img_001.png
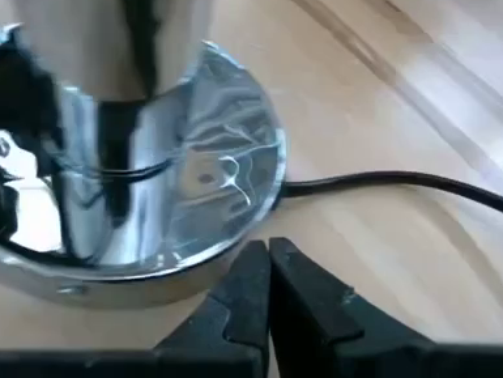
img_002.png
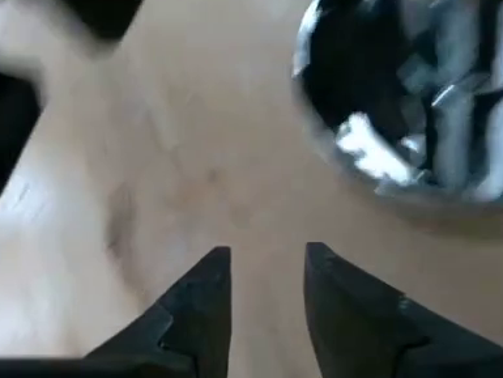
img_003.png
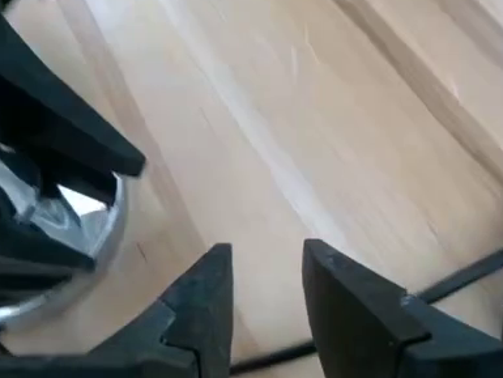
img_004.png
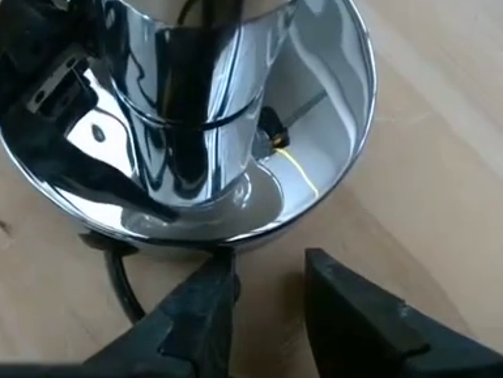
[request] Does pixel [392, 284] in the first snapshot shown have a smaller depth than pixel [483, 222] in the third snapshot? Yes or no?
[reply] yes
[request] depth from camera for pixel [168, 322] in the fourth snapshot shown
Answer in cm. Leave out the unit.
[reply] 6
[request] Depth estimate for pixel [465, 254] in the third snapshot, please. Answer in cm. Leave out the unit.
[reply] 16
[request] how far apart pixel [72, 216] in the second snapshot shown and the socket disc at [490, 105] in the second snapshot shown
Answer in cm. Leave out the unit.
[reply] 15
